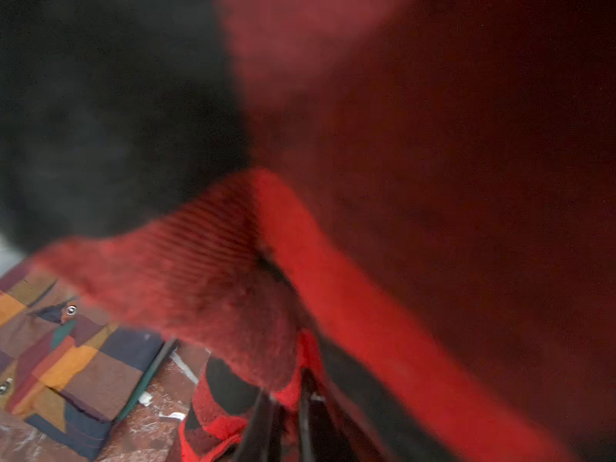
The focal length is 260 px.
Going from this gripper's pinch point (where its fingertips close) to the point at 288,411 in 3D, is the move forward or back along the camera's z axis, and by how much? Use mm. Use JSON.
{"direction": "back", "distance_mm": 24}

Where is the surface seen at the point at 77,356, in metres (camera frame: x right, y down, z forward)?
(-0.292, 0.149, 0.304)

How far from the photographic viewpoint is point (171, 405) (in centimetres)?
30.2

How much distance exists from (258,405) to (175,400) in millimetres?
318

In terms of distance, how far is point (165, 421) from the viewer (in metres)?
0.290

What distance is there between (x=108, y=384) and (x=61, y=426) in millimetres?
53

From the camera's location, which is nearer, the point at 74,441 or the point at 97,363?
the point at 74,441

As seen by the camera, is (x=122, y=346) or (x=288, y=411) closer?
(x=288, y=411)

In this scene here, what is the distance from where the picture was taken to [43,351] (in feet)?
0.990

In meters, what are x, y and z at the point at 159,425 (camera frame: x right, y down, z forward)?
(-0.173, 0.212, 0.287)

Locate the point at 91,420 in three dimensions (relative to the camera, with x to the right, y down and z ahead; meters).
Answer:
(-0.237, 0.194, 0.263)

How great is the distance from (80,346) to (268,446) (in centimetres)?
39.2

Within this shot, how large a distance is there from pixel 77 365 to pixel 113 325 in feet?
0.177

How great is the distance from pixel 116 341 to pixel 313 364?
0.369m

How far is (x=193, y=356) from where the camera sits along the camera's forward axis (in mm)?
341

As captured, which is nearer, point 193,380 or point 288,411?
point 288,411

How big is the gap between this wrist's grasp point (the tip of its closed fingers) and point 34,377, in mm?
389

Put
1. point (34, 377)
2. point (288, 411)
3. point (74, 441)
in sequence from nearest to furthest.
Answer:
point (288, 411), point (74, 441), point (34, 377)

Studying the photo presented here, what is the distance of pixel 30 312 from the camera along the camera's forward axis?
32.8 cm

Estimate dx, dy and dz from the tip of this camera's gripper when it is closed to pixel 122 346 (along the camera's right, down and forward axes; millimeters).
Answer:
(-232, 90, 223)

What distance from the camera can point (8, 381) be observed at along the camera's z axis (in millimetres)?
278

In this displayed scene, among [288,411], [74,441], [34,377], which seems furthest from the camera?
[34,377]

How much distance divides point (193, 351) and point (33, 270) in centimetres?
29.4

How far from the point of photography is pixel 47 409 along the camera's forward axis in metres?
0.266

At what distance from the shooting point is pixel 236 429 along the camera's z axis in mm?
92

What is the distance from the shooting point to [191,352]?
345mm
